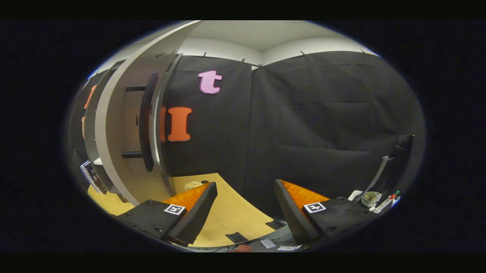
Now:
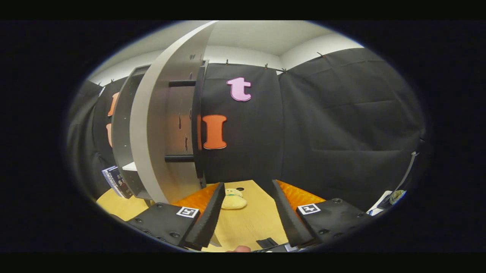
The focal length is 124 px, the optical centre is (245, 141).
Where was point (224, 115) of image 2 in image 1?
[190, 107]
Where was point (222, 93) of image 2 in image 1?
[191, 85]
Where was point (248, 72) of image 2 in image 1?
[222, 66]
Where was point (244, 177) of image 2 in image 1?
[208, 170]
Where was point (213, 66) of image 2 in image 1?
[189, 59]
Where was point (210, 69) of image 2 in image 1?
[185, 62]
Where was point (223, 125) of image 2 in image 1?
[187, 117]
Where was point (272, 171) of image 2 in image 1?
[236, 165]
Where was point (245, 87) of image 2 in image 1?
[215, 80]
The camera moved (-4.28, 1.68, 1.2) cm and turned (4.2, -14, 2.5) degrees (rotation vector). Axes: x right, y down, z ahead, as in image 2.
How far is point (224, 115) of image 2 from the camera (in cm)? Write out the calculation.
In image 1: (190, 107)
Lens distortion: too large to triangulate
Estimated depth ≈ 94.4 cm
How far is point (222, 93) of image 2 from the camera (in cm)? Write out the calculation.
In image 1: (191, 85)
Lens distortion: too large to triangulate
Estimated depth ≈ 92.4 cm
